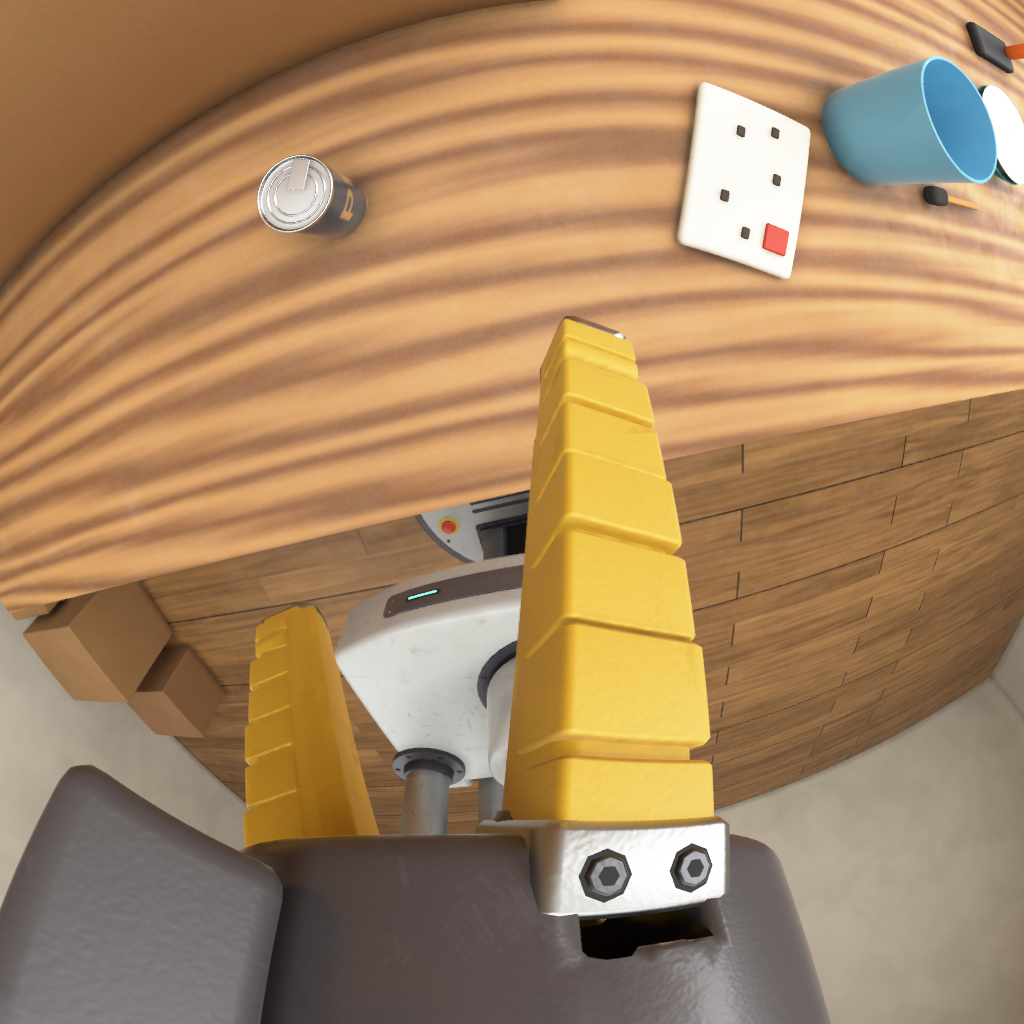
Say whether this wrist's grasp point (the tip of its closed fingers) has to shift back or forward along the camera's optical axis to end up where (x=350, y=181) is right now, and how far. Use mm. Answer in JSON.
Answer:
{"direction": "forward", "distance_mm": 158}

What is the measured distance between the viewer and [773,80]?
26.6 centimetres

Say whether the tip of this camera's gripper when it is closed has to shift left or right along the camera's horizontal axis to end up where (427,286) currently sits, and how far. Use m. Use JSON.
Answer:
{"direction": "left", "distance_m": 0.072}

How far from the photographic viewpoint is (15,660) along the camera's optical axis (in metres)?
1.113

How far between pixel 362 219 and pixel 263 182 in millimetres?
111

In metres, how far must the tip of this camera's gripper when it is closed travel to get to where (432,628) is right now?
0.267

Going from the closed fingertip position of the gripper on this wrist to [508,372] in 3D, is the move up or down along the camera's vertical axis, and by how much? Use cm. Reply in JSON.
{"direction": "up", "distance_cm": 15.2}

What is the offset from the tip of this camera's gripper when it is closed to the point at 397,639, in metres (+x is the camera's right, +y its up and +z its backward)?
(-0.097, -0.093, -0.252)

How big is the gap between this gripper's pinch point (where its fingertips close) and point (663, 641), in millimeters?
96

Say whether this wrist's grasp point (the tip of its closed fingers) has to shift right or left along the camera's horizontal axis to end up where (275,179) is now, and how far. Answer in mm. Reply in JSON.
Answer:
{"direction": "left", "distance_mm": 168}

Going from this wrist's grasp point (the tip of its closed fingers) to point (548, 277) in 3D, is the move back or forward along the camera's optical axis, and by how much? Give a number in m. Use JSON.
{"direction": "forward", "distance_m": 0.240}

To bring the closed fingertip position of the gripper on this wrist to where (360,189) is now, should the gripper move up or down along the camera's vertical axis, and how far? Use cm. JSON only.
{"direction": "up", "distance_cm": 30.2}

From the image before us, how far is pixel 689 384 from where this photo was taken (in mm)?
431

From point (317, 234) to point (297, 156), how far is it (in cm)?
7.2

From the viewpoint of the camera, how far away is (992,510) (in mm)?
1442

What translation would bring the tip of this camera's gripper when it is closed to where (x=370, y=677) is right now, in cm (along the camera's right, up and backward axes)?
(-13.3, -14.0, -27.7)

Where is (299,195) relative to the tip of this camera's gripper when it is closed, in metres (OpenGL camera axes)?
(-0.148, 0.249, -0.114)

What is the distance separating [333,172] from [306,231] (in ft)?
0.162

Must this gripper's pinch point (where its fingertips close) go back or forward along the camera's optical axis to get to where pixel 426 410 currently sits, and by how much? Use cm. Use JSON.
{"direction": "forward", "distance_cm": 29.7}

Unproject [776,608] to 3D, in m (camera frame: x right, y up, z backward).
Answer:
(1.046, -0.382, -1.596)
